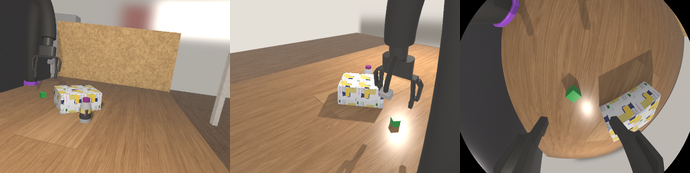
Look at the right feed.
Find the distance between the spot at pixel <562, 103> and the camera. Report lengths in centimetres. 21.7 centimeters
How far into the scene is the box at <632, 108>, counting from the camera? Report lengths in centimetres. 15.9 centimeters
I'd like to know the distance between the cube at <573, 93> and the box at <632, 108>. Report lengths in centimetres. 16.2 centimeters
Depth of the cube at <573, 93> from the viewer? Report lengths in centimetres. 17.0 centimeters
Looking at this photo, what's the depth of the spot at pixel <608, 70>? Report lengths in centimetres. 17.4 centimeters
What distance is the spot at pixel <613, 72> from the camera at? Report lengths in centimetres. 17.8 centimeters
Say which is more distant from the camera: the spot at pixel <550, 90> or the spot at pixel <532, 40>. The spot at pixel <550, 90>
